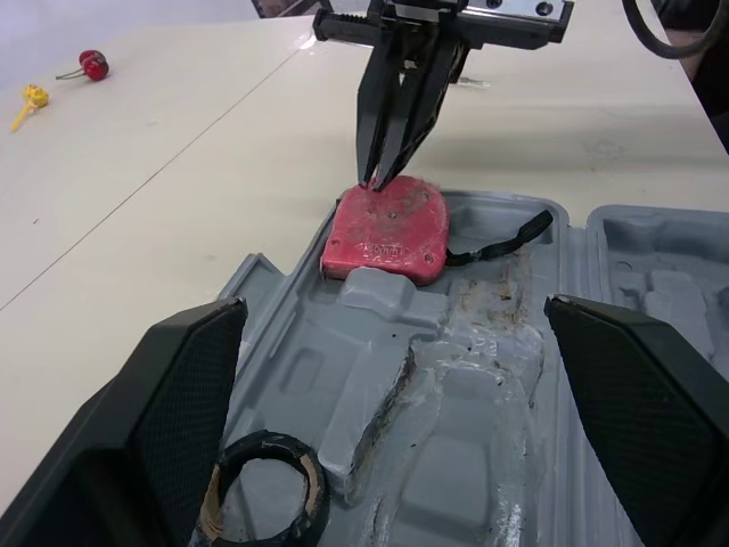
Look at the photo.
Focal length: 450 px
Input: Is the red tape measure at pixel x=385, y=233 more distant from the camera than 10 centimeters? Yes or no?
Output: yes
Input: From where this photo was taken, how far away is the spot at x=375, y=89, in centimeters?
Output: 19.8
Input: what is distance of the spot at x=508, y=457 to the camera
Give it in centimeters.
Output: 15.7
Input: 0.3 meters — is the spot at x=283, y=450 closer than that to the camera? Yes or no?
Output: yes
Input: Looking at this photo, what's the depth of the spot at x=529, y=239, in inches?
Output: 8.8
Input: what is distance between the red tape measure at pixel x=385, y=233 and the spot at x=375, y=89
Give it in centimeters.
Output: 6.9
